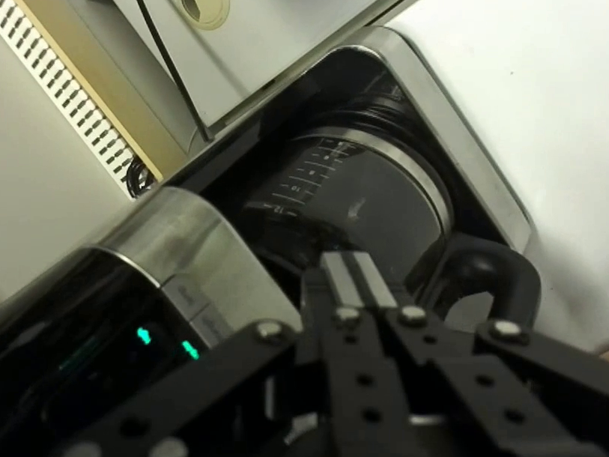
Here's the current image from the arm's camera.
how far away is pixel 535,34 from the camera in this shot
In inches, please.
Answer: Judging by eye, pixel 535,34 is 13.8 in from the camera.
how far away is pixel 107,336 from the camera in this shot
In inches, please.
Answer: Judging by eye, pixel 107,336 is 6.9 in from the camera.
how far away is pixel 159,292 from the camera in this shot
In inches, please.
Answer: Judging by eye, pixel 159,292 is 7.3 in from the camera.
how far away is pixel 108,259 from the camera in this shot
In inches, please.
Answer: Judging by eye, pixel 108,259 is 7.5 in from the camera.
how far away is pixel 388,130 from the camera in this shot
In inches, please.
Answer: Judging by eye, pixel 388,130 is 14.0 in from the camera.
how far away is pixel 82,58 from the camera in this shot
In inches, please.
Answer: Judging by eye, pixel 82,58 is 22.2 in from the camera.
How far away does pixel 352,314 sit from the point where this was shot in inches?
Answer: The distance between the lens and pixel 352,314 is 5.1 in.
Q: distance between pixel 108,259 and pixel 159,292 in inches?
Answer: The distance separating pixel 108,259 and pixel 159,292 is roughly 0.9 in.
